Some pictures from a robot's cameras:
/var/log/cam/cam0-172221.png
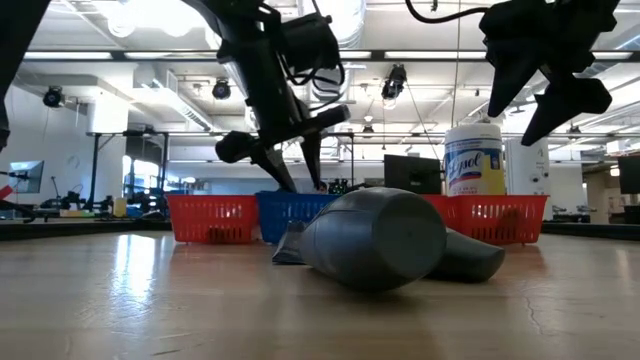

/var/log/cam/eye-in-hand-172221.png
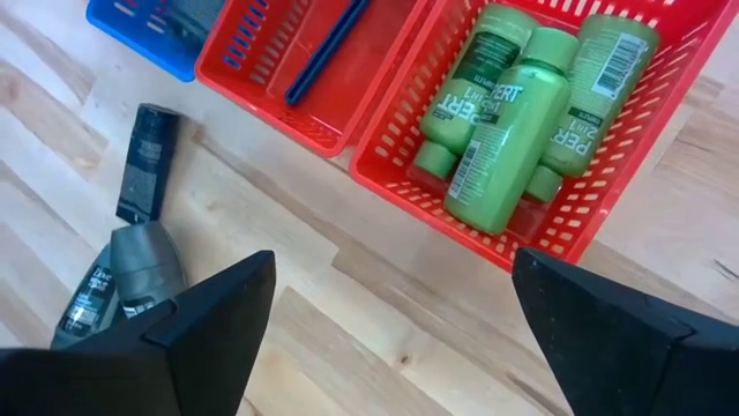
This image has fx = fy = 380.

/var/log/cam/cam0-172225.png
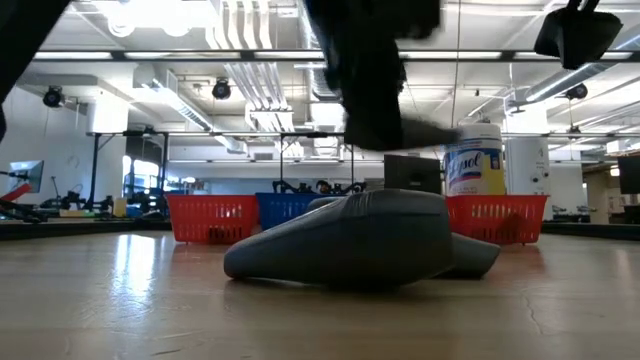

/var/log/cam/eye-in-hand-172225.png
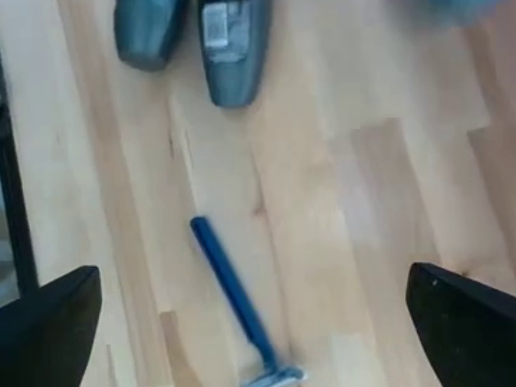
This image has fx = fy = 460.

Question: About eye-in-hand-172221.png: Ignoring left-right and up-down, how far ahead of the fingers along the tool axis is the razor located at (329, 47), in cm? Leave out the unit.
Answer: 18

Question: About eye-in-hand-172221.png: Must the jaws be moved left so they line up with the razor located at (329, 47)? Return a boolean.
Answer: true

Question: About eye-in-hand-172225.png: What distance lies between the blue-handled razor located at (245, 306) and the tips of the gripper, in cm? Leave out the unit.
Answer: 18

